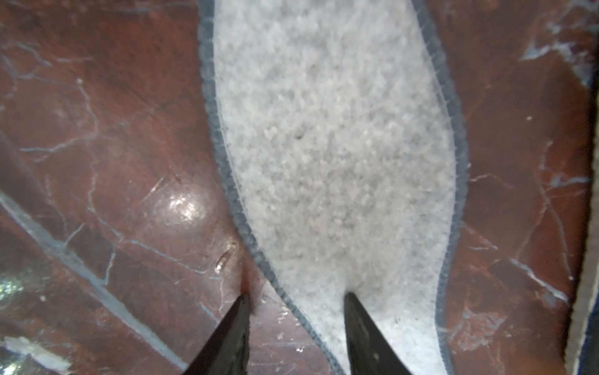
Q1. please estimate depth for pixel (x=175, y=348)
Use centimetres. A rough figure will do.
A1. 10 cm.

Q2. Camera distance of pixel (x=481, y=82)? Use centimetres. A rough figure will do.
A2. 7 cm.

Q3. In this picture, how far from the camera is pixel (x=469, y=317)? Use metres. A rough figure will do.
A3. 0.10 m.

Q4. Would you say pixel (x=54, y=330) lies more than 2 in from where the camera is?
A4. Yep.

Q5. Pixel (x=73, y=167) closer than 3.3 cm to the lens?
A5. Nope.

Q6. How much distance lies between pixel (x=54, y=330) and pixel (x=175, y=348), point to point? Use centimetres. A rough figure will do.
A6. 6 cm.

